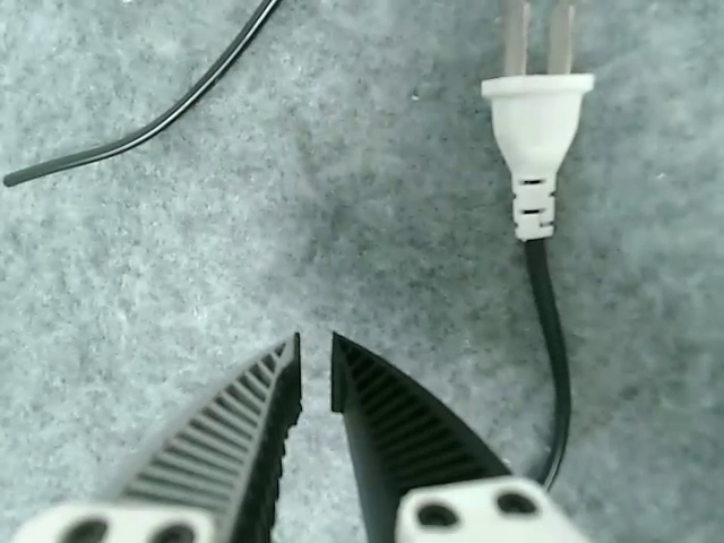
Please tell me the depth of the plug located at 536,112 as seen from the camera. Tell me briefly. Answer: Depth: 11.7 cm.
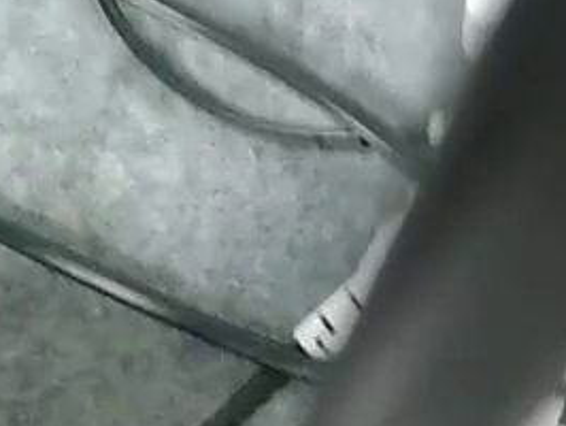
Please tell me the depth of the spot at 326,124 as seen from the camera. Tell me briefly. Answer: Depth: 20.5 cm.
